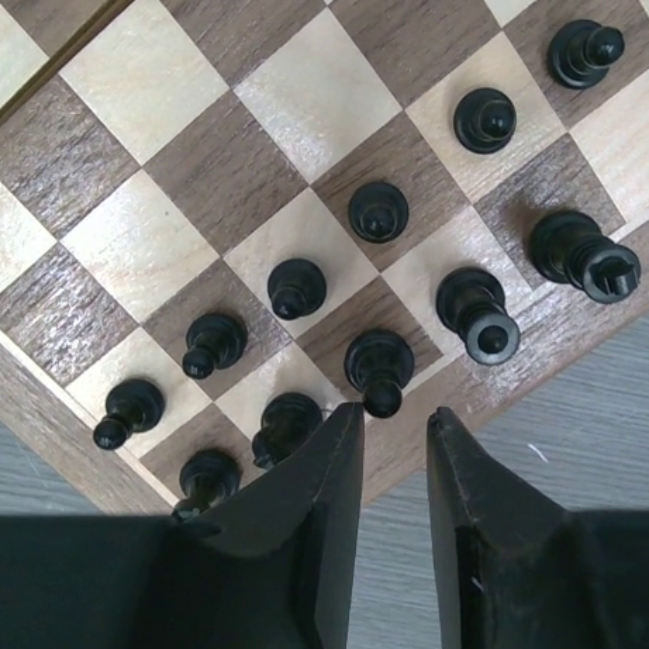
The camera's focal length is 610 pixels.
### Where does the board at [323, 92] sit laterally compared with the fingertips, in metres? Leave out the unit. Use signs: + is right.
-0.017

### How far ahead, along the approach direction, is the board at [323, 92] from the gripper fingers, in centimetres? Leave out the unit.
6.3

